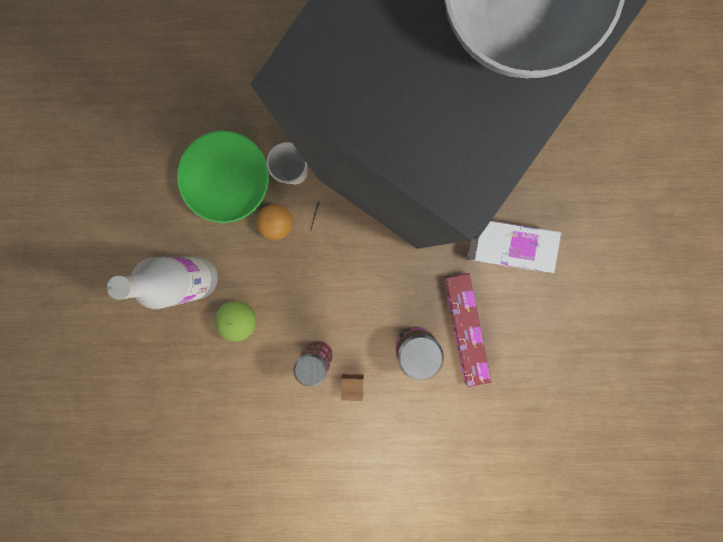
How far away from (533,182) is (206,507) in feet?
2.736

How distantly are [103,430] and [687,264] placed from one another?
3.582ft

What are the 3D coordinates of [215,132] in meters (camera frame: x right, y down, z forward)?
(-0.251, -0.237, 0.930)

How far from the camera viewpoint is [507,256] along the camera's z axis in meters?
0.888

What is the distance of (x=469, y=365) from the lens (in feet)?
3.068

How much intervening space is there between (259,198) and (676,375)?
803mm

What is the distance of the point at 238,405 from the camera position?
0.985 metres

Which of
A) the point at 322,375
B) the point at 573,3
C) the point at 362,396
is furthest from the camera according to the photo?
the point at 362,396

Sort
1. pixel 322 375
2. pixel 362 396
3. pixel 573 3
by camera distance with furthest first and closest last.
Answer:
pixel 362 396 → pixel 322 375 → pixel 573 3

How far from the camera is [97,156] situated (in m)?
0.978

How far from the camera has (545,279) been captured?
3.173 ft

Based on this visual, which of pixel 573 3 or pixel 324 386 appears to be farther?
pixel 324 386

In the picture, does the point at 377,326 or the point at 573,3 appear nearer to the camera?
the point at 573,3

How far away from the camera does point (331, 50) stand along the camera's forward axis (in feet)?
1.411

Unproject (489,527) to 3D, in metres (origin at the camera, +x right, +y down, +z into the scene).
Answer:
(0.232, 0.465, 0.982)

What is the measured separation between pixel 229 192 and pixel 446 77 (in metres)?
0.621

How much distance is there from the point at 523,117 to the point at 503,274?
0.569m

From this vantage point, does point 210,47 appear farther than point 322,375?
Yes

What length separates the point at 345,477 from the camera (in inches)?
38.77

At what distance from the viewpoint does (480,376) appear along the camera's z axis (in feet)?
3.068

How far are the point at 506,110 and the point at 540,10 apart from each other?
79 mm

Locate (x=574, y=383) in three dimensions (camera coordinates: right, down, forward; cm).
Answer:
(38.1, 20.1, 97.1)

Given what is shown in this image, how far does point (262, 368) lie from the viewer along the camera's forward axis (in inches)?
38.68
